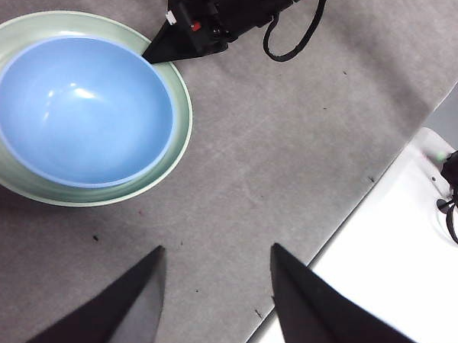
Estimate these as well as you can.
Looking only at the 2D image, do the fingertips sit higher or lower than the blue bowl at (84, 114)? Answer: Lower.
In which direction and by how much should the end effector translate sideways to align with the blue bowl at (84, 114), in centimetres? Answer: 12.9 cm left.
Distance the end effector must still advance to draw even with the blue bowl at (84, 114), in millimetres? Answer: Approximately 222 mm.
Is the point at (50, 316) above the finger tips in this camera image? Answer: No.
